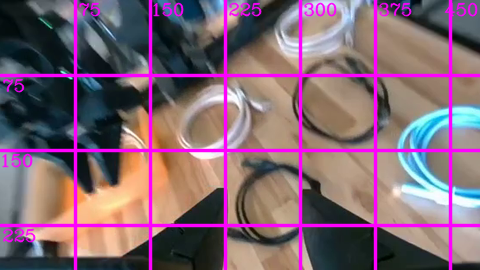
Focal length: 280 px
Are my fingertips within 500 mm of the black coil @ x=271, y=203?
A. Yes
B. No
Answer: A.
